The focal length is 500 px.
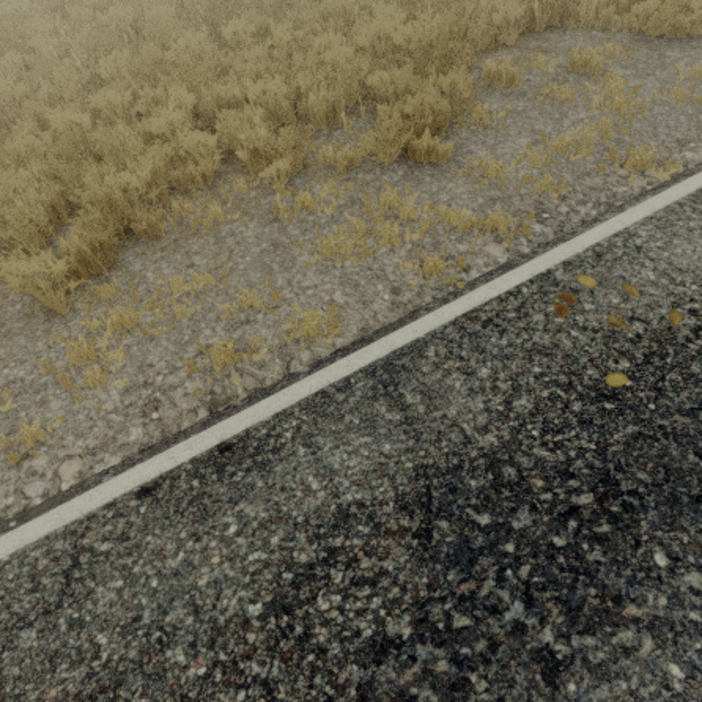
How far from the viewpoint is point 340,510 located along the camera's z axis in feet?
9.99

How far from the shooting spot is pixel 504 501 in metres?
3.03

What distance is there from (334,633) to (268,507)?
32.6 inches

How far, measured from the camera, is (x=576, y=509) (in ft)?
9.76

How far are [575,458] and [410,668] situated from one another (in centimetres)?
159

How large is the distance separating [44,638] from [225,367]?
2.15m

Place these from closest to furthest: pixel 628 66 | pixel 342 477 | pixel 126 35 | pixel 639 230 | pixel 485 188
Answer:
pixel 342 477 < pixel 639 230 < pixel 485 188 < pixel 628 66 < pixel 126 35

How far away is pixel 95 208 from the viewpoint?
464 cm

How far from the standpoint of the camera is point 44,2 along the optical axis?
9.45 meters

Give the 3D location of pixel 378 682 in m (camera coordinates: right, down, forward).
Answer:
(0.13, 1.65, 2.45)

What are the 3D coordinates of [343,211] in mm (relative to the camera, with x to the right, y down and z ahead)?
(-90, -1394, 5164)

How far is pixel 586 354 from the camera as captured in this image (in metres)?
3.71

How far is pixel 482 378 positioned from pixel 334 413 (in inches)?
42.5

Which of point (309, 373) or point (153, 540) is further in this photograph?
point (309, 373)

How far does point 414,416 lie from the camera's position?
3464 mm

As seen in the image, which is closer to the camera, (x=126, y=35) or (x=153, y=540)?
(x=153, y=540)

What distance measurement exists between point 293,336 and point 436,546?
2023 mm

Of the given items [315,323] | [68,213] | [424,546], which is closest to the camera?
[424,546]

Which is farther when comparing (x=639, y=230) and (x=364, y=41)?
(x=364, y=41)

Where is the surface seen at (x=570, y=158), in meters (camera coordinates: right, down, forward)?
(2.30, -2.02, 5.59)

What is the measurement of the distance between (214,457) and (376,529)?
1.20 meters

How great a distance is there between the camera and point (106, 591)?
2803 mm

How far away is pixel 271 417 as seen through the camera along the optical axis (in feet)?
11.6
